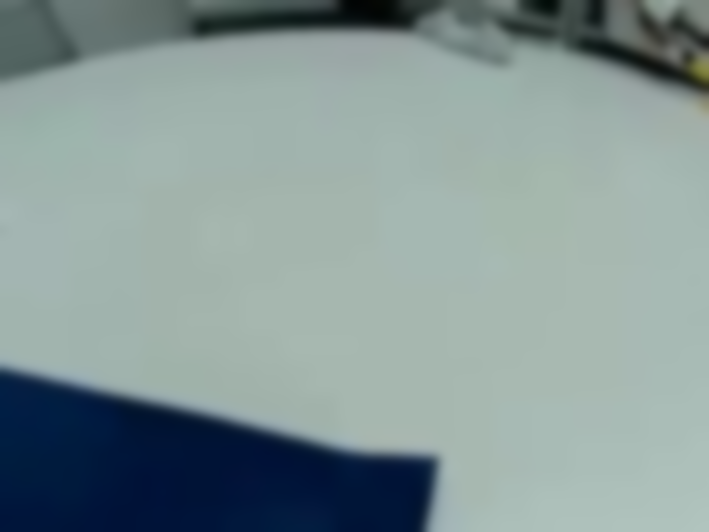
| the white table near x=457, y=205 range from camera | 29.8 centimeters |
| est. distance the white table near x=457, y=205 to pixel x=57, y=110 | 46.4 centimeters |
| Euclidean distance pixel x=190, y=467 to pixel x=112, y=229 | 17.2 centimeters |
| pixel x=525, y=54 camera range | 76.5 centimeters |
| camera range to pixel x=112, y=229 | 26.9 centimeters |
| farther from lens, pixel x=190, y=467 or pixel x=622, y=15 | Pixel x=622, y=15 |
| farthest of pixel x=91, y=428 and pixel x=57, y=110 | Pixel x=57, y=110 |
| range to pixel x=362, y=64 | 59.4 centimeters |
